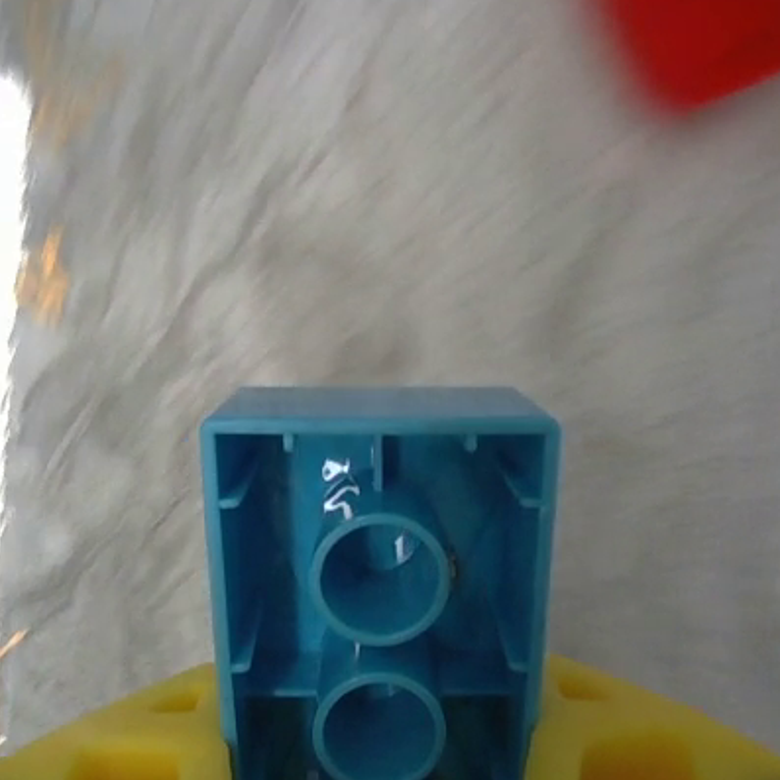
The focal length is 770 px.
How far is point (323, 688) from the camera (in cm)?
7.3
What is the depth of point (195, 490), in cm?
15.1
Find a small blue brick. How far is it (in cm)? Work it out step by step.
Location: (382, 517)
Opposite edges: (215, 634), (543, 634)
Apparent size = 543 - 215 = 328 px
Actual size ~ 2.9 cm
Depth = focal length * actual size / apparent size = 770 * 2.9 / 328 = 6.8 cm
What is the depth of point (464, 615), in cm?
7.8
